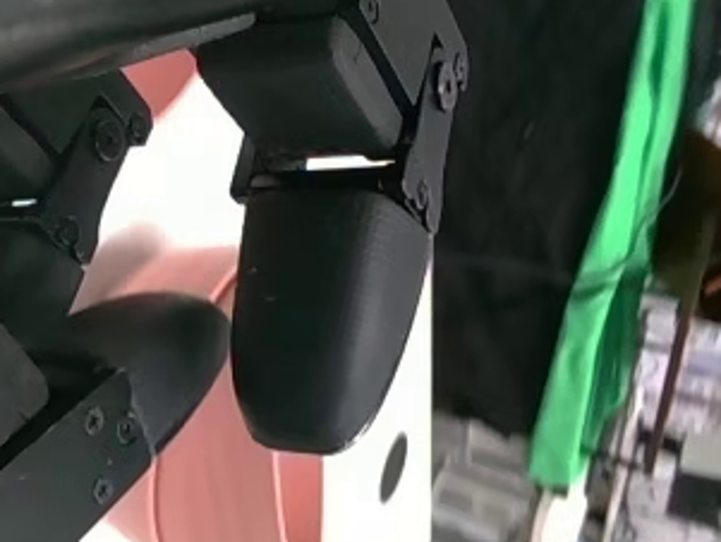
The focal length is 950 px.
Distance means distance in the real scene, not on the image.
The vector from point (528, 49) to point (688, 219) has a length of 0.517 metres.
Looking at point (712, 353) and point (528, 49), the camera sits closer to point (528, 49).
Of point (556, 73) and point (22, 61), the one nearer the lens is point (22, 61).
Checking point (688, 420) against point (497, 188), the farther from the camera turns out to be point (688, 420).
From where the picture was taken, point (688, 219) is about 1.299 metres away.
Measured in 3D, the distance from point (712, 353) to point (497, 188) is 0.331 metres.
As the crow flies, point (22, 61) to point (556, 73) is 0.874 metres.
